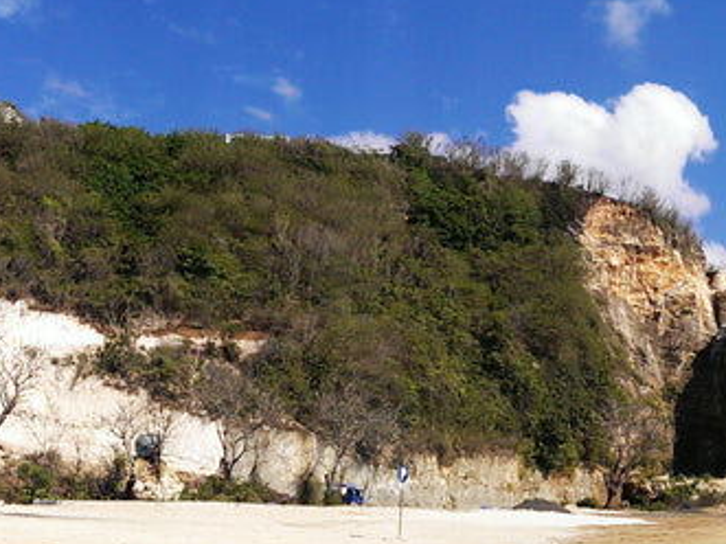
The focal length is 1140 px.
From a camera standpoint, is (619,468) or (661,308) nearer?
(619,468)

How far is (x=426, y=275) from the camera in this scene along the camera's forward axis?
47486mm

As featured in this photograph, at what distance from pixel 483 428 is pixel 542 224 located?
682 inches

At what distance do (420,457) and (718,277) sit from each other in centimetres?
2841

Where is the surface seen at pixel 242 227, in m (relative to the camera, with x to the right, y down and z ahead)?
(-4.26, -1.68, 45.11)

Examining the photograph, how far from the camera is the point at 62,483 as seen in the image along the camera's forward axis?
108 ft

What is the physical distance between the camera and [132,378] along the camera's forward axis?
37104 mm

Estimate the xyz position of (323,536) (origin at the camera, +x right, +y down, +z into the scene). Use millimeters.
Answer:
(-684, 5121, 22972)

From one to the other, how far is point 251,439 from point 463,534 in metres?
11.1

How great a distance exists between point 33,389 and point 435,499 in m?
12.1

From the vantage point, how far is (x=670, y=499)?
136 ft

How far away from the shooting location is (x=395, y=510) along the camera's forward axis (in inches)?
1302

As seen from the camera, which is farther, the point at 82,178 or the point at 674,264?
the point at 674,264

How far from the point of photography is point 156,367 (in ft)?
122

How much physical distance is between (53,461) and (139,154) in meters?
18.8

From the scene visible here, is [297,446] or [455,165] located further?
[455,165]

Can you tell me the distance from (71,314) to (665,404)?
2569 centimetres

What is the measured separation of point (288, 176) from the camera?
1999 inches

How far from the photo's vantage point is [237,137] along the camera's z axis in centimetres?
5456

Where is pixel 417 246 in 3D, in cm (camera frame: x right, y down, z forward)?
(240, -108, 4987)

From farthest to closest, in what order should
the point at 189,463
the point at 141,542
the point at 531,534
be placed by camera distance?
the point at 189,463
the point at 531,534
the point at 141,542

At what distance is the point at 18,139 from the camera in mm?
48289

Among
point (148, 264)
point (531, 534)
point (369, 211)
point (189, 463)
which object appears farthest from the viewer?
point (369, 211)
